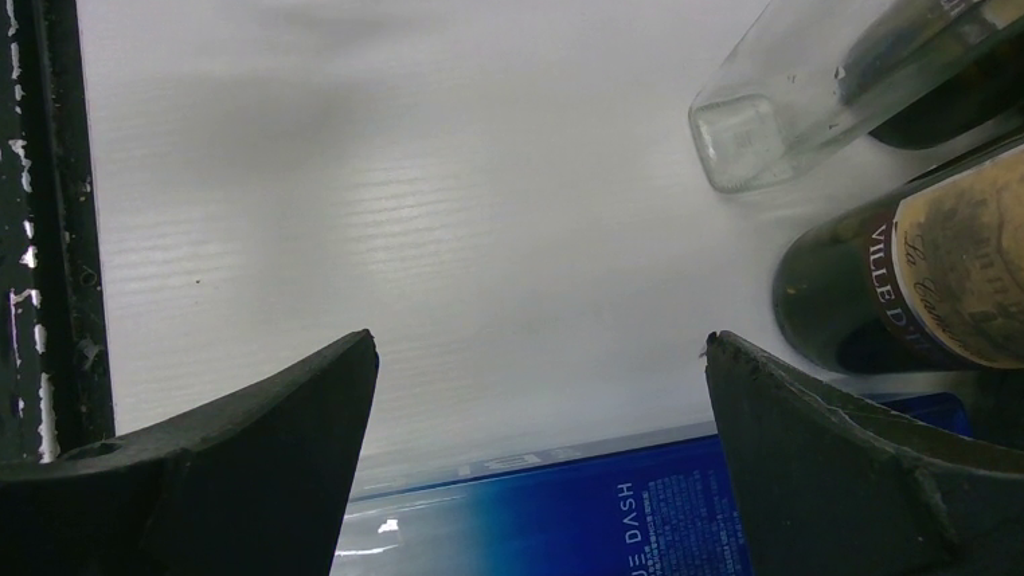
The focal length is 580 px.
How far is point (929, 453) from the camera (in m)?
0.071
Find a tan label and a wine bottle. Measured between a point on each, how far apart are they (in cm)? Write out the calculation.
Tan label: at (1005, 235), depth ≈ 15.6 cm
Wine bottle: at (957, 275), depth ≈ 17.3 cm
Gap in the image plane ≈ 1.1 cm
Depth gap = 17.3 - 15.6 = 1.7 cm
Straight-line distance = sqrt(gap in the image plane^2 + depth gap^2) = sqrt(1.1^2 + 1.7^2) = 2.0 cm
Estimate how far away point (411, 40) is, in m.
0.282
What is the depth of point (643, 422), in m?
0.260
